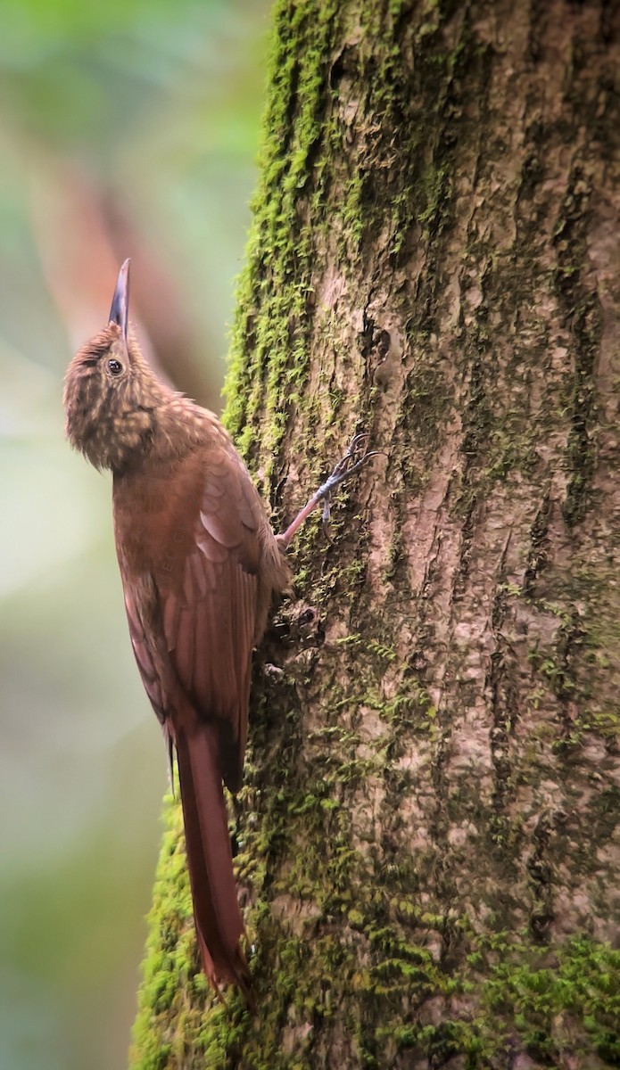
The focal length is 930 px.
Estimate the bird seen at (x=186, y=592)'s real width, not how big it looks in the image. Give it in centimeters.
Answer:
My estimate is 4.2 cm.
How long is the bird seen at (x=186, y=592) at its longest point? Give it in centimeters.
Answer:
I'd put the bird seen at (x=186, y=592) at 19.7 cm.
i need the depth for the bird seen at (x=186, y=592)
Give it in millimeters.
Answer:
It's about 240 mm away.
